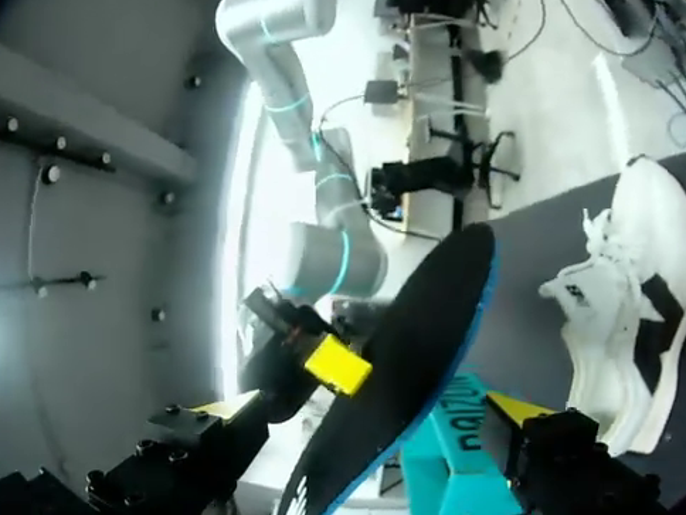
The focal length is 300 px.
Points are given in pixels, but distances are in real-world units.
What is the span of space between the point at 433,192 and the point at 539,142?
171.2 centimetres

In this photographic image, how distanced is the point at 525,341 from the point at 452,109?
10.487 feet

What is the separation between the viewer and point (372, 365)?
0.184m

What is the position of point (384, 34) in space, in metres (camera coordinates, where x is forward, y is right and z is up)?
(3.246, 0.467, 3.070)

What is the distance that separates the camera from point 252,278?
341.4 centimetres

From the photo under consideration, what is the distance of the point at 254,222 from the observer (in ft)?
11.230

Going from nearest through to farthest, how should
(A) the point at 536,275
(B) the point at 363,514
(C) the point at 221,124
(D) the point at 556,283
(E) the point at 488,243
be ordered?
(E) the point at 488,243 → (D) the point at 556,283 → (A) the point at 536,275 → (B) the point at 363,514 → (C) the point at 221,124

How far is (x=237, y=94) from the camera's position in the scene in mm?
3055

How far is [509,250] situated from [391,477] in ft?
12.089

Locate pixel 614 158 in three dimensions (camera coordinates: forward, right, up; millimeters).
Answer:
(858, 1167, 484)

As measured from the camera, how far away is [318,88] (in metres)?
3.351

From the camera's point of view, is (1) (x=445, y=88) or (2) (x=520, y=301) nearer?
(2) (x=520, y=301)

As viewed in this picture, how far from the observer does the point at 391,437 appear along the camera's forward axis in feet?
0.328

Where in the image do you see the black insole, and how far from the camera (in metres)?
[408, 348], 0.151 metres

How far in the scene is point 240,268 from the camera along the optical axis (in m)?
3.440

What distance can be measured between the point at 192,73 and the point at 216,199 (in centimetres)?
172.3

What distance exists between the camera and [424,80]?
326.6 cm

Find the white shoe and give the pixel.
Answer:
[635, 298]

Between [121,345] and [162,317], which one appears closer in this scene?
[121,345]
